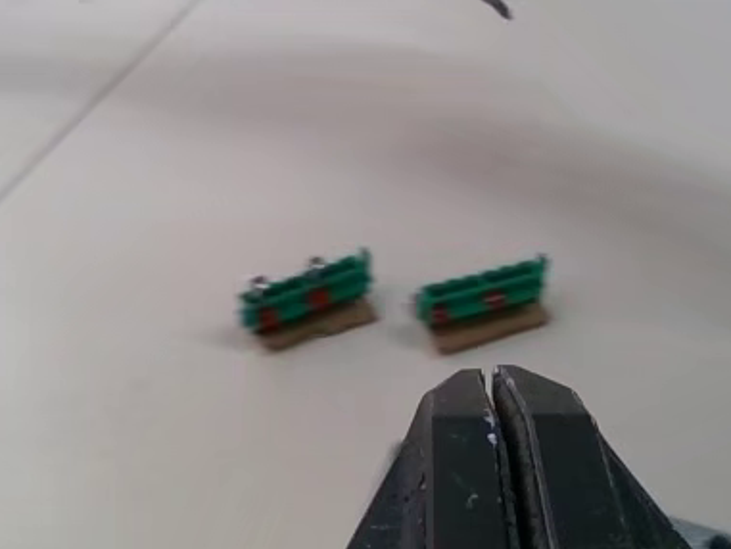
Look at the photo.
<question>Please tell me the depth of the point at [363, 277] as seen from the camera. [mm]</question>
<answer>267</answer>
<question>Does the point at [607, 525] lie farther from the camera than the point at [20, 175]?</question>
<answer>no</answer>
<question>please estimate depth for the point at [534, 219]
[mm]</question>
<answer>312</answer>
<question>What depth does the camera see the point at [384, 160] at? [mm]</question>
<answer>340</answer>
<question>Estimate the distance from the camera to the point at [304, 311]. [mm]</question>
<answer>261</answer>
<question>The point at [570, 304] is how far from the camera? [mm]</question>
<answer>281</answer>
